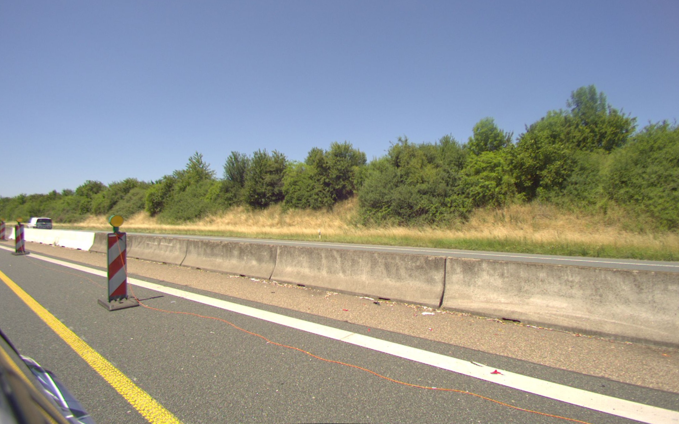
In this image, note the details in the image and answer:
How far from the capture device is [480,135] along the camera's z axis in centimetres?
3898

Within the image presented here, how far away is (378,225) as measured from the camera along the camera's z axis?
30204 mm

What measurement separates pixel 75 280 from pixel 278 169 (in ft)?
124

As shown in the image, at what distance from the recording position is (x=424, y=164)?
31.9 metres

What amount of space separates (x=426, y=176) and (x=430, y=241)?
873 cm

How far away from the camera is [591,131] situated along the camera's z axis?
32.2 m

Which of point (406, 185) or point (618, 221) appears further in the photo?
point (406, 185)

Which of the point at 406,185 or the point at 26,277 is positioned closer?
the point at 26,277

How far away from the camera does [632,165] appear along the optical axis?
900 inches

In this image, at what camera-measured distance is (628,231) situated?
20398 millimetres

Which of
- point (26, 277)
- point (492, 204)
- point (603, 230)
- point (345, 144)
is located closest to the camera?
point (26, 277)

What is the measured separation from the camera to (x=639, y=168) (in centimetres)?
2234

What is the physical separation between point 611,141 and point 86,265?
36779mm

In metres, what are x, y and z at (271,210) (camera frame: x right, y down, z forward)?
(-8.39, -0.22, 43.33)

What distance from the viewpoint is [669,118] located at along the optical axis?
23.9 meters

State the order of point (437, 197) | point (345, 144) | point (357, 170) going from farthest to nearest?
point (345, 144), point (357, 170), point (437, 197)

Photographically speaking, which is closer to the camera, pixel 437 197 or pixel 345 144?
pixel 437 197

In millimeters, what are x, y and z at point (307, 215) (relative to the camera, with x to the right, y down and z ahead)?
(-3591, 351, 39010)

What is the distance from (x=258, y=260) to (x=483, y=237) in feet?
58.6

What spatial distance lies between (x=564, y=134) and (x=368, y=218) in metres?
19.0

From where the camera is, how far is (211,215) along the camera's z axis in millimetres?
48886

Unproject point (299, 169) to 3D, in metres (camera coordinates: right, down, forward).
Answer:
(-4.94, -5.09, 43.66)

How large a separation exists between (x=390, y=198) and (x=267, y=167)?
2123cm
